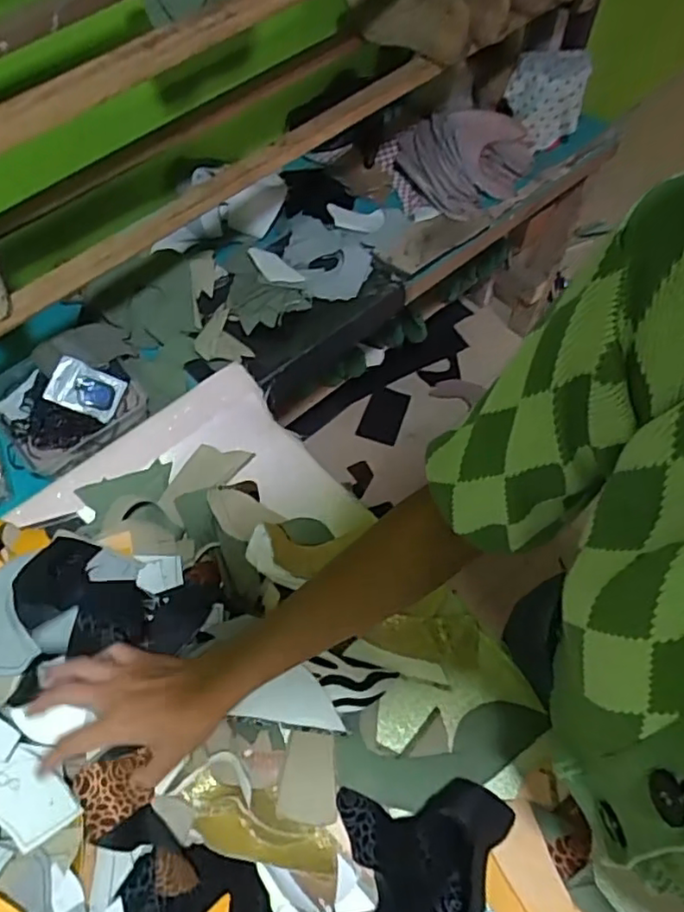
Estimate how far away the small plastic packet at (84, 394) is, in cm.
90.3
